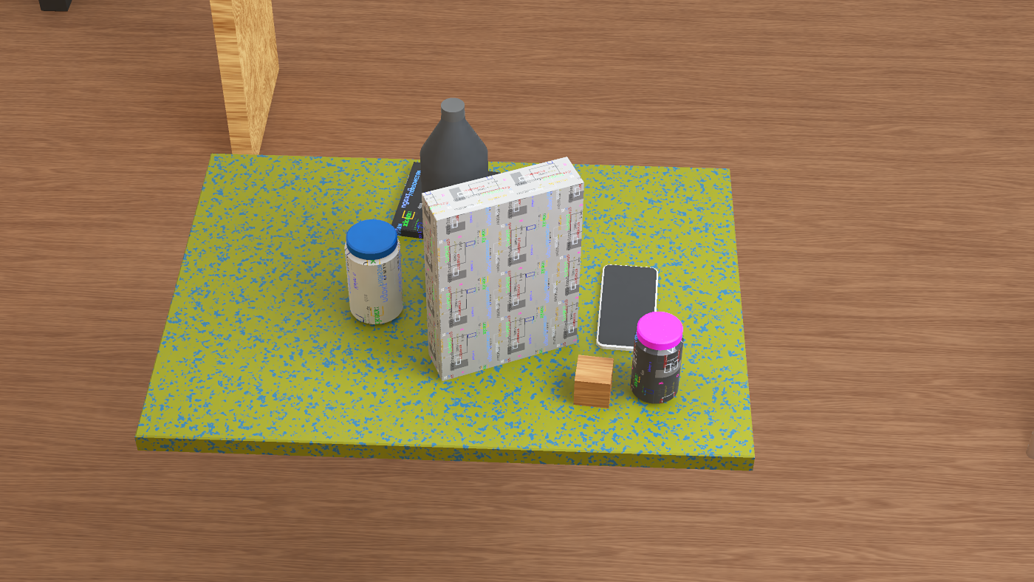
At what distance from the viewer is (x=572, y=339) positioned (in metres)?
2.186

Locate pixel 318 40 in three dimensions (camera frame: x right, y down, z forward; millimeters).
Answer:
(-476, -600, 3926)

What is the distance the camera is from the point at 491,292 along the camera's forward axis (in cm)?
206.6

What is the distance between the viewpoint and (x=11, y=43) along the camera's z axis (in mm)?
3908

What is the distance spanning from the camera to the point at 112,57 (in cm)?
387.1

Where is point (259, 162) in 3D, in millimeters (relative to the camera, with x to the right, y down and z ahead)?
(-387, -193, 2461)

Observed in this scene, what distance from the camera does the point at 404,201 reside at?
2381 mm

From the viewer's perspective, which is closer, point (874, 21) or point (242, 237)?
point (242, 237)

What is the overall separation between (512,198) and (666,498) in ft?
3.630

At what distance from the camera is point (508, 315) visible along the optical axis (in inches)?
82.92

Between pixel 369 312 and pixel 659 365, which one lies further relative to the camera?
pixel 369 312

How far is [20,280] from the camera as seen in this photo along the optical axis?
3.324m

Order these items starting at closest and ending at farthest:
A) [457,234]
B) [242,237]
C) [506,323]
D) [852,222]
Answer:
[457,234]
[506,323]
[242,237]
[852,222]

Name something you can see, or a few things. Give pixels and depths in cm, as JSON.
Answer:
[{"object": "box", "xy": [502, 266], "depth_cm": 204.2}, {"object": "cube", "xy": [593, 381], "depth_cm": 208.3}]

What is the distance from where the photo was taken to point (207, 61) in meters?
3.863

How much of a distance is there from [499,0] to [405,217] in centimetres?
181.0

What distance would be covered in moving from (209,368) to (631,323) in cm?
56.5

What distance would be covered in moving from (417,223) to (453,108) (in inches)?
12.87
